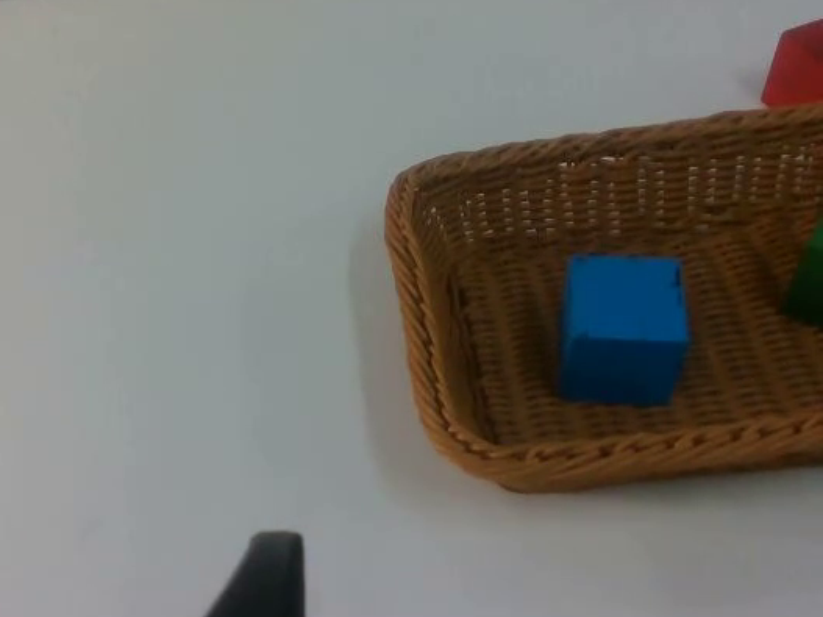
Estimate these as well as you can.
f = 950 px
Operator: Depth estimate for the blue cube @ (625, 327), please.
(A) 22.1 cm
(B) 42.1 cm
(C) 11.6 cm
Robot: B
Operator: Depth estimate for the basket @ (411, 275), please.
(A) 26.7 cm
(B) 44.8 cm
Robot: B
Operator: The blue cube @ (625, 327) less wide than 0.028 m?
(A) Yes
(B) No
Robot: B
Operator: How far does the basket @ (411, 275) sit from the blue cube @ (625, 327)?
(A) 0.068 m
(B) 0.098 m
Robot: B
